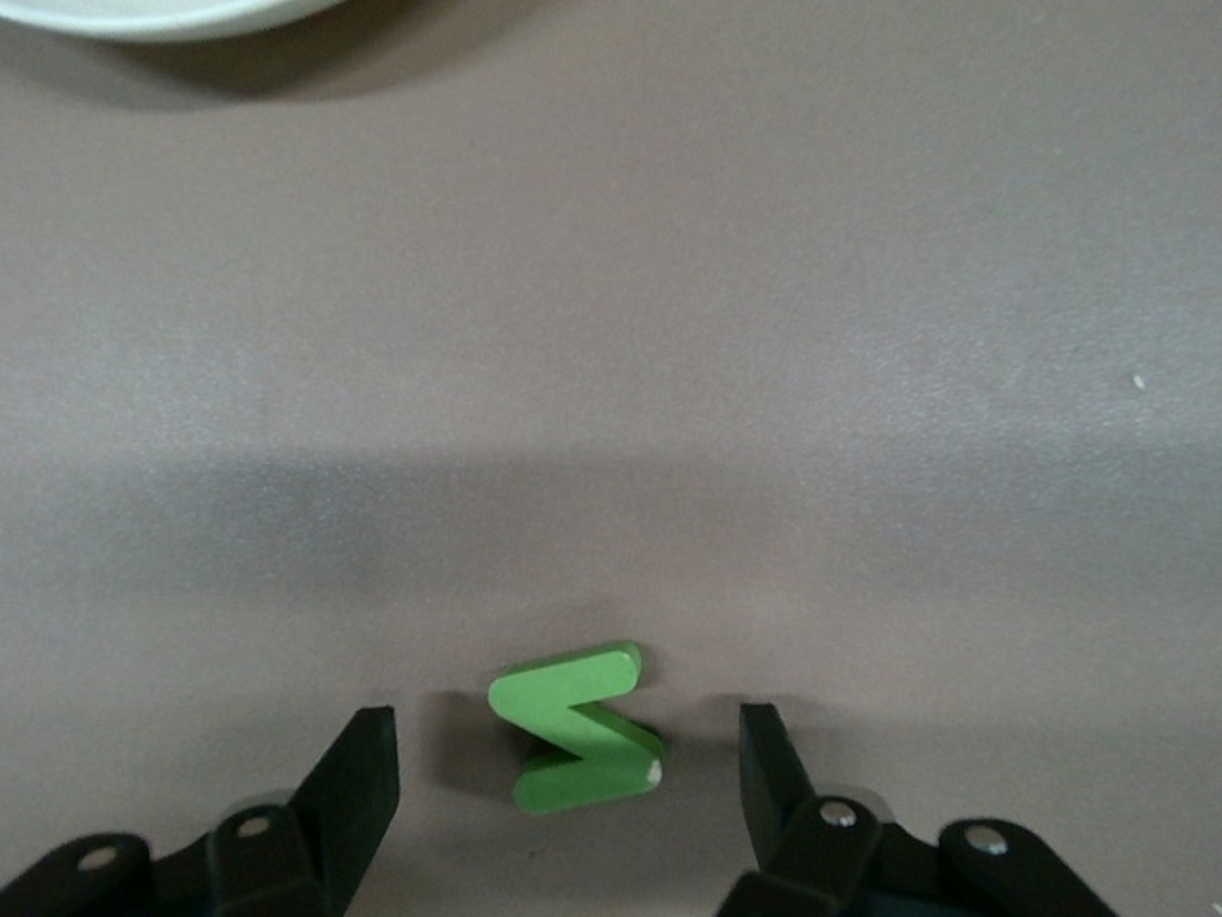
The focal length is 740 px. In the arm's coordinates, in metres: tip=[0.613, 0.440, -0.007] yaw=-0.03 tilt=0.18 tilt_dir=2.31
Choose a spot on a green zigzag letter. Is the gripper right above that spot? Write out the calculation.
Green zigzag letter: pixel (608, 759)
Going straight down, the gripper lands at: (566, 730)
Offset right in the image ~ 0.011 m
Offset up in the image ~ -0.002 m
Image right, in the arm's axes = (cos(yaw), sin(yaw)) = (cos(-0.03), sin(-0.03)) = (1.000, -0.030)
Image up, in the arm's axes = (-sin(yaw), cos(yaw)) = (0.030, 1.000)
Move = offset right * image right + offset up * image up = 0.011 * (1.000, -0.030) + (-0.002) * (0.030, 1.000) = (0.011, -0.002) m
New position = tip + move = (0.613, 0.440) + (0.011, -0.002) = (0.624, 0.438) m
Length of the move = sqrt(0.011**2 + (-0.002)**2) = 0.011 m
Lined up (within 0.02 m)? 0.011 < 0.02, so yes
